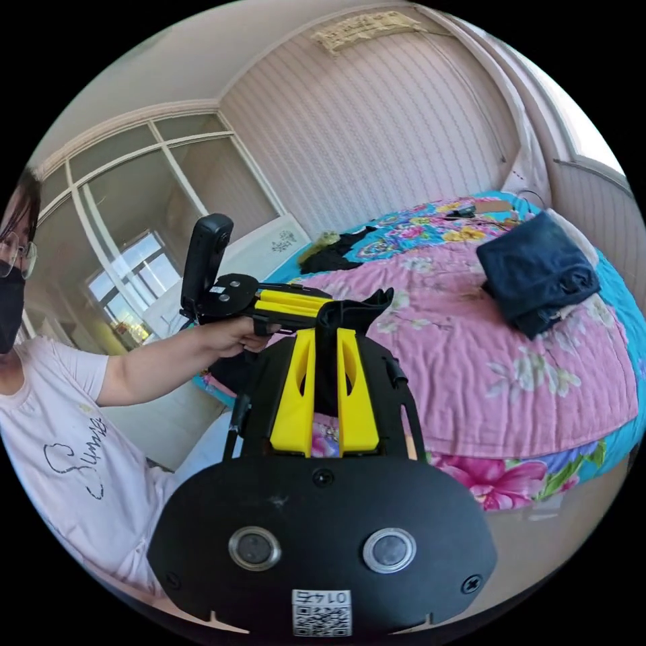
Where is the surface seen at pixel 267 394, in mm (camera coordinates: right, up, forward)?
(-24, -28, 74)

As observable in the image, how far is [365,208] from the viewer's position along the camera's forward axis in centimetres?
152.4

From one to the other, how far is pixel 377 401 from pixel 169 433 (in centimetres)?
171.2

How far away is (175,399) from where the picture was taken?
108.8 centimetres

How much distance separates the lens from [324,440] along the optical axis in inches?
15.15

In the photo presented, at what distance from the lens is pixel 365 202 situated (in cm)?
147.8

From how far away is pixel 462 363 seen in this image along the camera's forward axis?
1.060ft

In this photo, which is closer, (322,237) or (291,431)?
(291,431)

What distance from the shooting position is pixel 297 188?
1.56m

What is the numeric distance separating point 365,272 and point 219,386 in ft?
2.70

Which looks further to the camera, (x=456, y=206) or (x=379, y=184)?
(x=379, y=184)

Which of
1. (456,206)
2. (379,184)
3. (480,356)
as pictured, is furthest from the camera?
(379,184)

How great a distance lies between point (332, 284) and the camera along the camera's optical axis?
883 mm

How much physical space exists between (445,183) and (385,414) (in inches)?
73.03

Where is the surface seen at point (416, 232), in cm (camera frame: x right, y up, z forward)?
(52.2, 54.4, 91.0)

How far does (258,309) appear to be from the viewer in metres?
0.18

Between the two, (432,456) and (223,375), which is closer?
(432,456)

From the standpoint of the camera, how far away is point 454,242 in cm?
65.7

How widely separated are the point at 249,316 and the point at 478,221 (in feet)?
3.80

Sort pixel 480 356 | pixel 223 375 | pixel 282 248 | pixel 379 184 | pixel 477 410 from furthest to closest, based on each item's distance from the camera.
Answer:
1. pixel 282 248
2. pixel 379 184
3. pixel 223 375
4. pixel 480 356
5. pixel 477 410

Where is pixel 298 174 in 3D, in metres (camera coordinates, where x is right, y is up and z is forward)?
(-0.247, 1.480, 1.446)

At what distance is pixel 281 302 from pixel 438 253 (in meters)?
0.74
